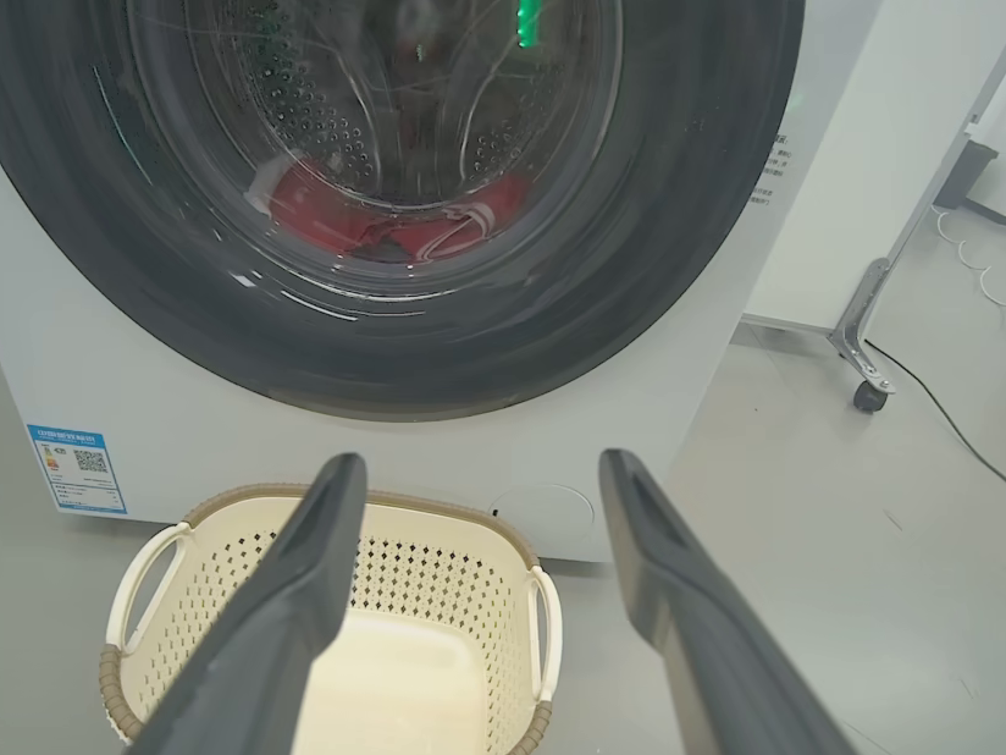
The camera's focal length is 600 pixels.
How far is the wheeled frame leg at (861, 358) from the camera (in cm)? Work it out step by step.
Real size: about 24.8 cm
Edge pixels: (859, 283), (863, 411)
Size in the image = sqrt((863 - 859)^2 + (411 - 283)^2) = 128 px
Distance from the camera = focal length * real size / size in the image = 600 * 24.8 / 128 = 116.2 cm
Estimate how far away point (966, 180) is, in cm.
261.3
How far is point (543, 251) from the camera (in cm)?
42.2
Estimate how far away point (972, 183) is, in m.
2.64
